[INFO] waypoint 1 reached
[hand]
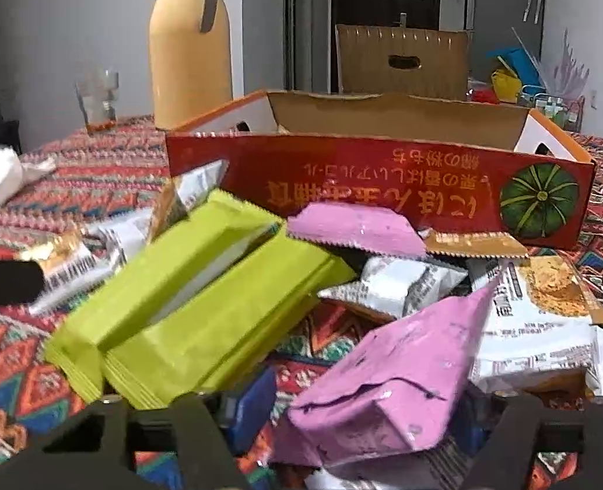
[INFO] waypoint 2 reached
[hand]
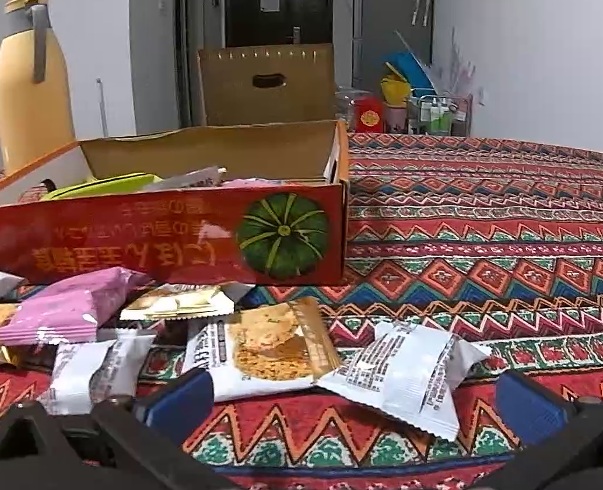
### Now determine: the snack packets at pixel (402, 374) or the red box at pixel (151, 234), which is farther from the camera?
Probably the red box.

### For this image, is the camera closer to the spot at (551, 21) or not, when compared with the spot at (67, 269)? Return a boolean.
False

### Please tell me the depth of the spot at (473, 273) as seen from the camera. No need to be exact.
Roughly 29 centimetres.

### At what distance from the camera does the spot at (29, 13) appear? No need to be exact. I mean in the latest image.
52 centimetres, roughly.

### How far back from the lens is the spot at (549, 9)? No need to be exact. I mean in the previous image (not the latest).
Looks like 221 centimetres.

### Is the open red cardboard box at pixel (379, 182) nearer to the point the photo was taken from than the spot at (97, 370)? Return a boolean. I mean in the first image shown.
False

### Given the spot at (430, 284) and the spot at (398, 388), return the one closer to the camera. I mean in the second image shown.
That would be the spot at (398, 388).

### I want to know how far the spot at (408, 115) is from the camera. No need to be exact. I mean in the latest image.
The camera is 208 centimetres from the spot at (408, 115).

